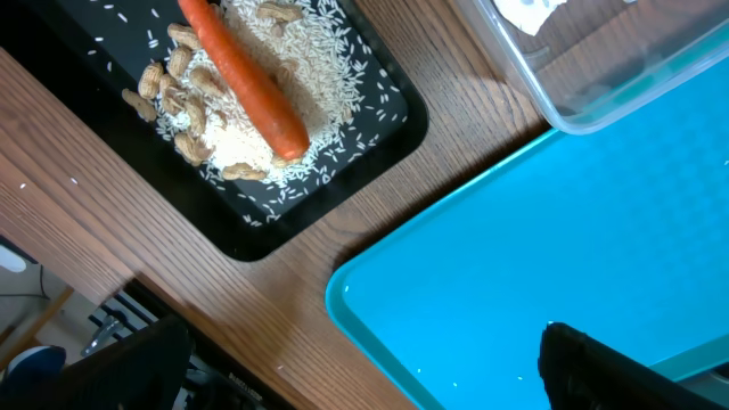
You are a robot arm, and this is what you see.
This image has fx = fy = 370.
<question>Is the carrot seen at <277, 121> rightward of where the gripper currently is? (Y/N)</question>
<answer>N</answer>
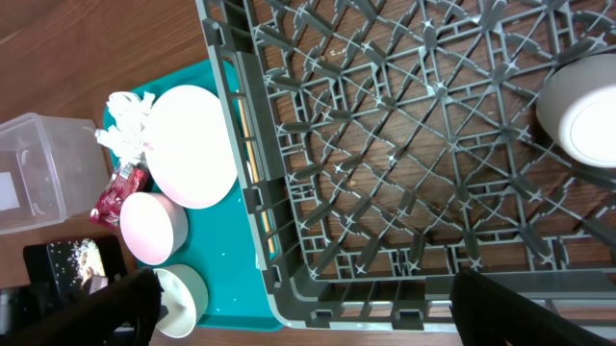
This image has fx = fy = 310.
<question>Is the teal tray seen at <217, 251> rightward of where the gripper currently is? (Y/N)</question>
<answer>N</answer>
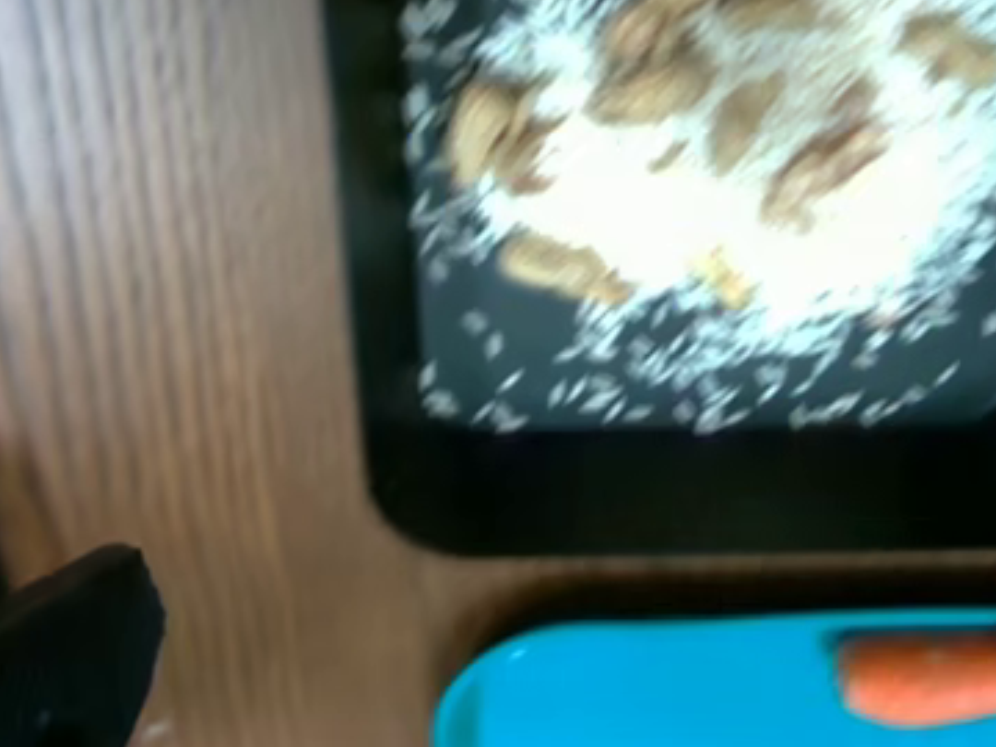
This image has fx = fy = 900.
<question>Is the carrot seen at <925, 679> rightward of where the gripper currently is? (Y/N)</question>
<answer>Y</answer>
